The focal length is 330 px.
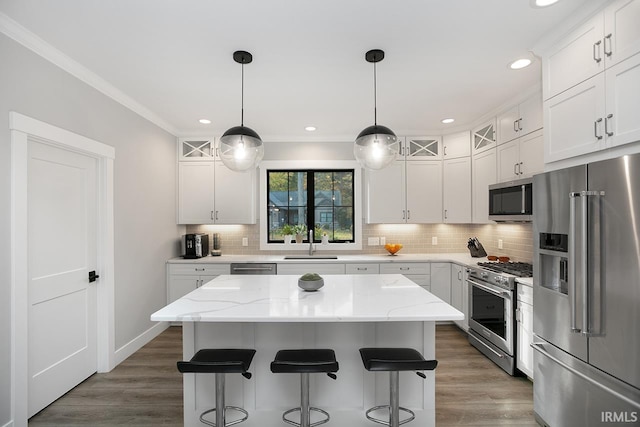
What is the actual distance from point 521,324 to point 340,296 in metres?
1.76

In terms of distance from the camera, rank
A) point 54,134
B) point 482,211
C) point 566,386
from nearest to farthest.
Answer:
point 566,386 → point 54,134 → point 482,211

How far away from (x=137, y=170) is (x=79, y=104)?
38.5 inches

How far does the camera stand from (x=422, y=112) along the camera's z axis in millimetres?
3936

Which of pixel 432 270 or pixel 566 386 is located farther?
pixel 432 270

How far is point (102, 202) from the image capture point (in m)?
3.10

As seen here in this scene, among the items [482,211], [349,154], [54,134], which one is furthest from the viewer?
[349,154]

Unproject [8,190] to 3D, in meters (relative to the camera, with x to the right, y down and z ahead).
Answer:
(-1.98, -0.15, 2.13)

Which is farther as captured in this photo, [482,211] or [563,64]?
[482,211]

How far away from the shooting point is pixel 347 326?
224 cm

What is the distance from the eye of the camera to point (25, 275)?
2.24 meters

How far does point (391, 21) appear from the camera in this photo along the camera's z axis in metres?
2.13

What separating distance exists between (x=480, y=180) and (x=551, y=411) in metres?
2.69

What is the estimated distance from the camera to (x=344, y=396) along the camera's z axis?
224 centimetres

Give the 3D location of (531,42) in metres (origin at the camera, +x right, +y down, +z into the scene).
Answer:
(1.50, -1.22, 2.38)

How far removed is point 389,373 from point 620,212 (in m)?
1.51

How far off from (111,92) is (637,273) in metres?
4.06

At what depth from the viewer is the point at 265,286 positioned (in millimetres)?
2633

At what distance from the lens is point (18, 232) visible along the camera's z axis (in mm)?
2188

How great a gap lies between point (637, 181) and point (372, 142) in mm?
1368

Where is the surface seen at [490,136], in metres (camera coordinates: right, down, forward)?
(2.01, -0.91, 3.95)

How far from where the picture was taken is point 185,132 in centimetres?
470
